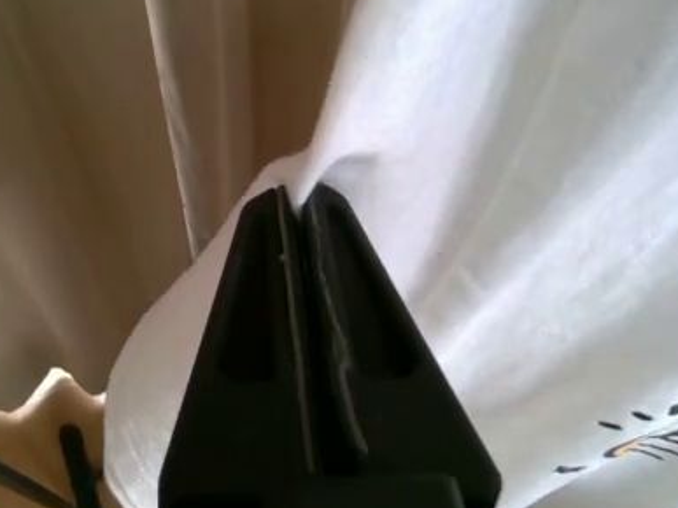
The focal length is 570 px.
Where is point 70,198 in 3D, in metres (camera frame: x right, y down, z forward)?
(-0.352, -0.072, 0.706)

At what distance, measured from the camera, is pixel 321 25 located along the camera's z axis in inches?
26.28

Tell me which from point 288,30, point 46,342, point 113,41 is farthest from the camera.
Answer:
point 46,342

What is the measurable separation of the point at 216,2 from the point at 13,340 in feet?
2.316

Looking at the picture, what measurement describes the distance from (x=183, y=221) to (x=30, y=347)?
0.423 metres

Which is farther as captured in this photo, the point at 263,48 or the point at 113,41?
the point at 263,48

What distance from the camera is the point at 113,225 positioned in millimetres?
795

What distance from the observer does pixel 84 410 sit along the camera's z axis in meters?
1.165

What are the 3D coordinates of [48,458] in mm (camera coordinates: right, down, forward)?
(-595, 421, 1107)

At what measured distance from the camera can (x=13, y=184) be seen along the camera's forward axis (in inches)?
24.27

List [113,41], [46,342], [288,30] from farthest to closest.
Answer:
[46,342], [288,30], [113,41]

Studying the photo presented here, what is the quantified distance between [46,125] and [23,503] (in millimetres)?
846

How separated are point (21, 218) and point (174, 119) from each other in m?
0.231

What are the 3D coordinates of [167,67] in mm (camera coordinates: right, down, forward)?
(-187, -204, 594)

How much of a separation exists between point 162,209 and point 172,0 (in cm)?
33.9

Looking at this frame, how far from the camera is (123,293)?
0.961 metres

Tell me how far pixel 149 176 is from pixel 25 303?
0.309 meters

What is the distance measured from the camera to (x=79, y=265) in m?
0.819

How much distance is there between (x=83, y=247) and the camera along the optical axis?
2.625ft

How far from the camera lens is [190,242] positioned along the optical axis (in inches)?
35.43

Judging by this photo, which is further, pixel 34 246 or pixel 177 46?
pixel 34 246

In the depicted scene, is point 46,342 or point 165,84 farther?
point 46,342

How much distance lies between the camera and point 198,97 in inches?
24.96
